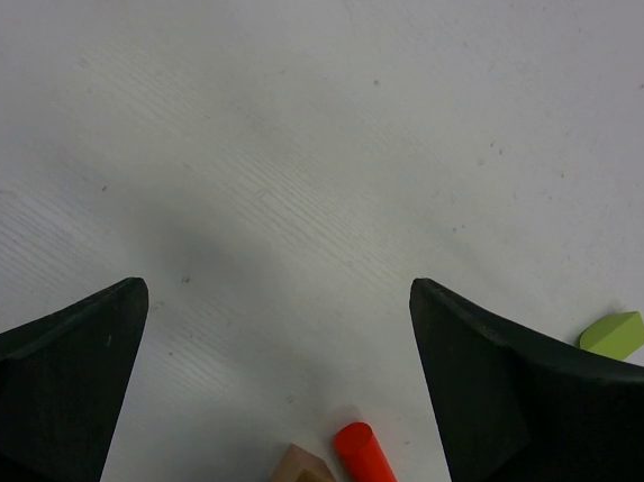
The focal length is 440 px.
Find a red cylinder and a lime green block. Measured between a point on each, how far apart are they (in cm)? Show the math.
Red cylinder: at (356, 446), depth ≈ 25.0 cm
Lime green block: at (617, 335), depth ≈ 29.7 cm
Offset across the image ≈ 19.3 cm
Depth offset = 29.7 − 25.0 = 4.7 cm
Straight-line distance = √(offset across the image² + depth offset²) = √(19.3² + 4.7²) = 19.9 cm
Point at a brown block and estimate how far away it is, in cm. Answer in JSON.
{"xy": [302, 480], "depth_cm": 23.3}
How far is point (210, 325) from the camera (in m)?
0.237
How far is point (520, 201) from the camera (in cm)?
28.5
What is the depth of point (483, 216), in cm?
27.8
